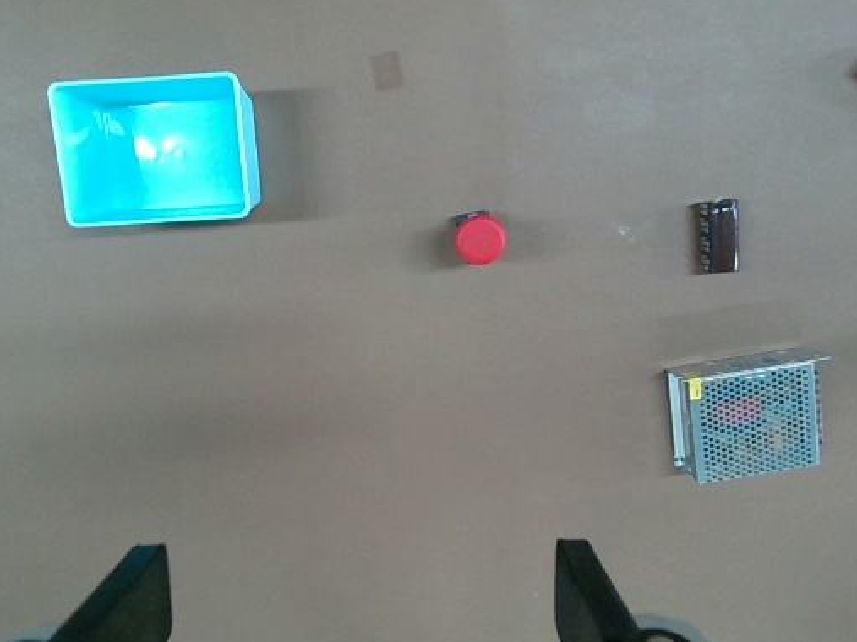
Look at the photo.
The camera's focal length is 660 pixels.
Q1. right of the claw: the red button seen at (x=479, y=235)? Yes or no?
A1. Yes.

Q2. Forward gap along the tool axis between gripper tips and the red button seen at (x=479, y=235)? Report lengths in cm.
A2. 34.6 cm.

